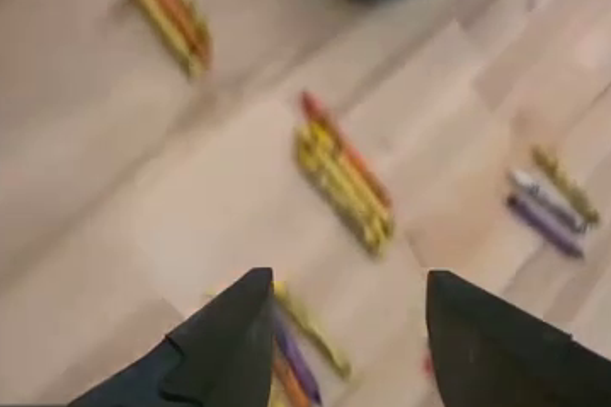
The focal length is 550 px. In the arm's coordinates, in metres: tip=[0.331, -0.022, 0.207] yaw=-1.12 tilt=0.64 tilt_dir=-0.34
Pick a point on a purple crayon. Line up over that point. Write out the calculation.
Purple crayon: pixel (523, 208)
Spot straight below the gripper: (140, 263)
Offset right in the picture: about 0.285 m
Offset up in the picture: about 0.038 m
Picture right, in the arm's axes = (cos(yaw), sin(yaw)) = (cos(-1.12), sin(-1.12)) = (0.436, -0.900)
Picture up, in the arm's axes = (-sin(yaw), cos(yaw)) = (0.900, 0.436)
Move = offset right * picture right + offset up * picture up = 0.285 * (0.436, -0.900) + 0.038 * (0.900, 0.436) = (0.158, -0.240) m
Goal = tip + move = (0.331, -0.022) + (0.158, -0.240) = (0.489, -0.262) m
Length of the move = sqrt(0.158^2 + (-0.240)^2) = 0.287 m
Lined up before the move (within 0.02 m)? 0.287 >= 0.02, so no
